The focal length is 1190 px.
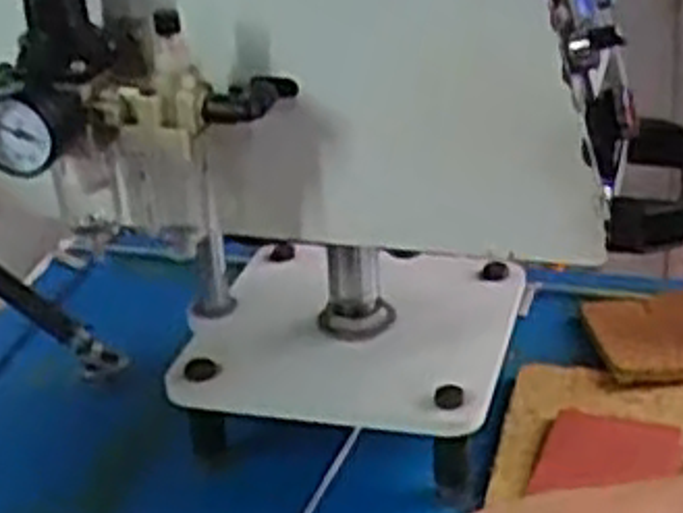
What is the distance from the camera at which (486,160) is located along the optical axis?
0.59 metres

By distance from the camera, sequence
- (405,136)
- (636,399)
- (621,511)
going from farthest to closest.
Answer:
(636,399)
(405,136)
(621,511)

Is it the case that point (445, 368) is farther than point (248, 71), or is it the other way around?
point (445, 368)

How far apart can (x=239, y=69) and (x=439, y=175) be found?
117 millimetres

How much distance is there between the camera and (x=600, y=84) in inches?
25.21

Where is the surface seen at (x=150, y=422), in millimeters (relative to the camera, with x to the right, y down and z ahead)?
(-123, 107, 789)

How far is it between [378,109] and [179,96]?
98 mm

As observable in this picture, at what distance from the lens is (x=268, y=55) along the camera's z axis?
606 mm

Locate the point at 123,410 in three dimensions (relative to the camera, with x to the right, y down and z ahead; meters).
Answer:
(-0.143, 0.101, 0.801)

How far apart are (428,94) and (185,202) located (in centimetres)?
13.9

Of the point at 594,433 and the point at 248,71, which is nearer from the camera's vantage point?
the point at 248,71

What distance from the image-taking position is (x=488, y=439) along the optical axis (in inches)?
28.72

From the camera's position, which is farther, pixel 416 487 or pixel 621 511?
pixel 416 487

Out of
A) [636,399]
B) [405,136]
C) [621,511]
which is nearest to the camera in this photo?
[621,511]

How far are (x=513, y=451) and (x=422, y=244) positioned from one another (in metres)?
0.17

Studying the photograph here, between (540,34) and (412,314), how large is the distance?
0.814ft

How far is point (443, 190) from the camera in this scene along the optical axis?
60.5 cm

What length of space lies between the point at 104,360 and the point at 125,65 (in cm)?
27.3

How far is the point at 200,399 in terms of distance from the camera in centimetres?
70.1

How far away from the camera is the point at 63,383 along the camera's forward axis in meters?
0.83

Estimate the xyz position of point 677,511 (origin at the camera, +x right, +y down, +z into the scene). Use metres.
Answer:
(0.116, 0.088, 0.405)

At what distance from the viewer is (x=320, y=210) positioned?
25.00 inches

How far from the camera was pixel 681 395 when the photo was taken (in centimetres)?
75.6
